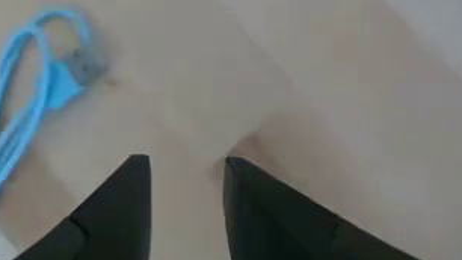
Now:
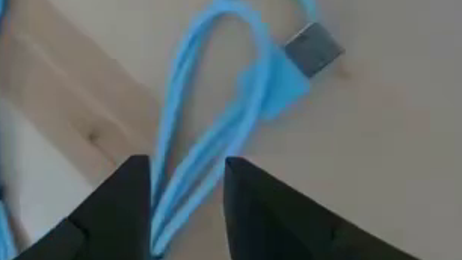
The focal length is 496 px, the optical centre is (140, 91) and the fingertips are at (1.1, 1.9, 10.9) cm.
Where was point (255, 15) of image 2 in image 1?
[42, 36]
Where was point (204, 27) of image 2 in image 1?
[18, 44]
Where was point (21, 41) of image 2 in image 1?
out of view
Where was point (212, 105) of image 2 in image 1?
[18, 101]
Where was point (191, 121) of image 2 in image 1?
[6, 112]
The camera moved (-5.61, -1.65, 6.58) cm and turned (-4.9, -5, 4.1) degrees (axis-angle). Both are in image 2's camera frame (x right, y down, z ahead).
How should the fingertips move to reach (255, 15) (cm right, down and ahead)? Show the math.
Same point in image 1: (42, 36)
Lens distortion: small
Without the rotation = (42, 36) rotated by (4.9, 5, -4.1) degrees = (80, -1)
Parallax in x = 80 - 255 = -175 px
Pixels from centre = 80 - 140 = -60 px
Depth = (focal length * move right - pixels from centre * move ahead) / parallax = (496 * (-5.61) - (-60) * 6.58) / (-175) = (-2782.56 - (-394.8)) / (-175) = -2387.76 / (-175) = 13.6 cm
Right of the camera = (x - centre x) * depth / focal length = (255 - 140) * 13.6 / 496 = 3.2 cm
Down from the camera = (y - centre y) * depth / focal length = (15 - 91) * 13.6 / 496 = -2.1 cm
Offset = (right, down, depth) - fingertips = (3.2, -2.1, 13.6) - (1.1, 1.9, 10.9) = (2.1, -4.0, 2.7) cm
Would closing now pinch that exact spot? no
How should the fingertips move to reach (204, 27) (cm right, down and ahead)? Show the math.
Same point in image 1: (18, 44)
Lens distortion: small
Without the rotation = (18, 44) rotated by (4.9, 5, -4.1) degrees = (57, 9)
Parallax in x = 57 - 204 = -147 px
Pixels from centre = 57 - 140 = -83 px
Depth = (focal length * move right - pixels from centre * move ahead) / parallax = (496 * (-5.61) - (-83) * 6.58) / (-147) = (-2782.56 - (-546.14)) / (-147) = -2236.42 / (-147) = 15.2 cm
Right of the camera = (x - centre x) * depth / focal length = (204 - 140) * 15.2 / 496 = 2.0 cm
Down from the camera = (y - centre y) * depth / focal length = (27 - 91) * 15.2 / 496 = -2.0 cm
Offset = (right, down, depth) - fingertips = (2.0, -2.0, 15.2) - (1.1, 1.9, 10.9) = (0.9, -3.9, 4.3) cm
Would closing now pinch that exact spot? no
